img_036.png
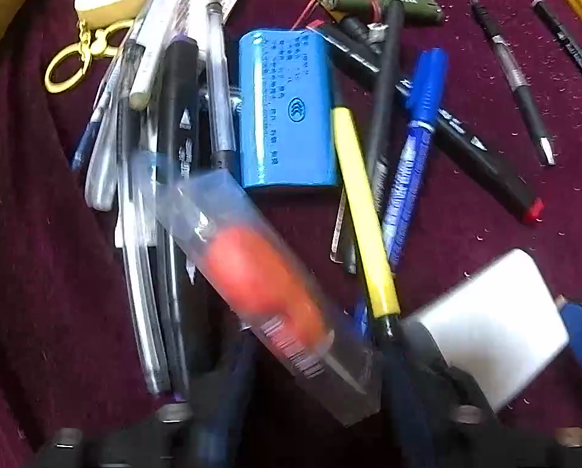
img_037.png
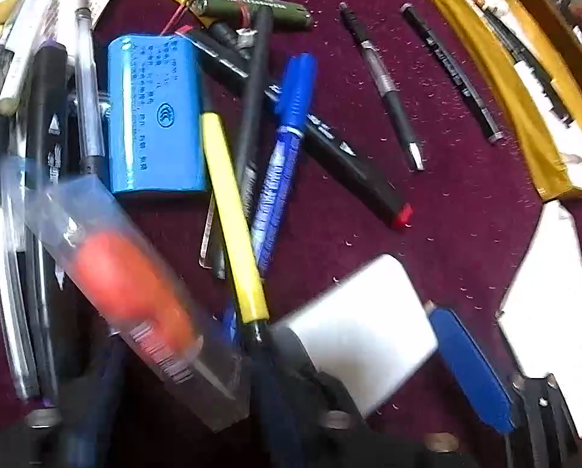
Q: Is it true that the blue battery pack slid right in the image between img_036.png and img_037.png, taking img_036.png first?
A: No.
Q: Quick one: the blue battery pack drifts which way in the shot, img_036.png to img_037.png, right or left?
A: Left.
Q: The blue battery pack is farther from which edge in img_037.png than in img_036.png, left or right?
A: Right.
